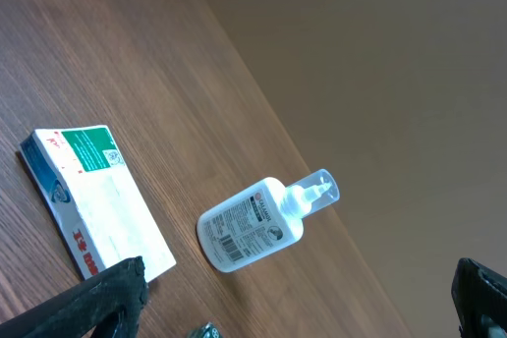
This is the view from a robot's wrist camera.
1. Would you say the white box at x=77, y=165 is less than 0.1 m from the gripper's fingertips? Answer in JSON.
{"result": false}
